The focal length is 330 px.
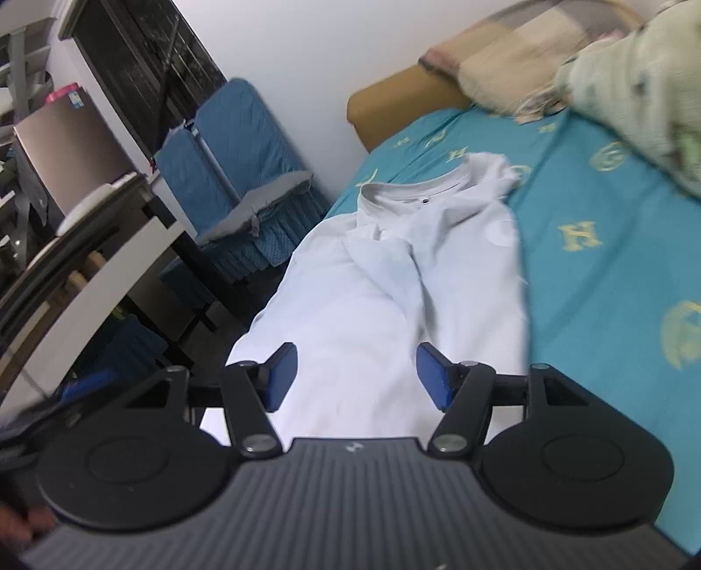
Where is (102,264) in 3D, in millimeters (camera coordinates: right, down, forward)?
(-598, -20, 594)

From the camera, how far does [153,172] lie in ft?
5.482

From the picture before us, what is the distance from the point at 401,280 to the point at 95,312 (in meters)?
0.656

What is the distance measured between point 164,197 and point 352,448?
2044 millimetres

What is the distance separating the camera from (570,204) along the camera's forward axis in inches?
12.91

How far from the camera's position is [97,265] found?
58.6cm

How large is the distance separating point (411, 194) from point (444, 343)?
1.049 feet

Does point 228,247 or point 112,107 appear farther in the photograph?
point 112,107

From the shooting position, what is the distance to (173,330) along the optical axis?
1.559 meters

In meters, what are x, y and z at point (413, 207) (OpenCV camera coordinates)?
(0.089, -0.103, 0.501)

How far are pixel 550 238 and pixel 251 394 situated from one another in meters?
0.337

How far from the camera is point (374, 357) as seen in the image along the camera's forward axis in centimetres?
30.4

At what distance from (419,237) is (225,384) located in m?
0.356

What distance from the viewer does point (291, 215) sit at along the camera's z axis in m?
1.145

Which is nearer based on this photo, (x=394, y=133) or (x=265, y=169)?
(x=394, y=133)

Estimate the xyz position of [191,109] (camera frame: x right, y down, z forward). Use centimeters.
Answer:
(-86.9, -85.9, 140.1)

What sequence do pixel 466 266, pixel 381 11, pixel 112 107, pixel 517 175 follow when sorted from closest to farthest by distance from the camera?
pixel 466 266 < pixel 517 175 < pixel 381 11 < pixel 112 107

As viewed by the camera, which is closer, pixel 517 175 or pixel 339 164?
pixel 517 175

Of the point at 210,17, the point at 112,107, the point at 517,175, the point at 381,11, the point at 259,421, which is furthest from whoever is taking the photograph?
the point at 112,107

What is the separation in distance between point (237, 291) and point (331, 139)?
2.266 feet

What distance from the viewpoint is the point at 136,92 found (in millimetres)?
1371

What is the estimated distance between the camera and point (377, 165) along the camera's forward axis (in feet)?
2.547

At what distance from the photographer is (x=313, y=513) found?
0.041 metres
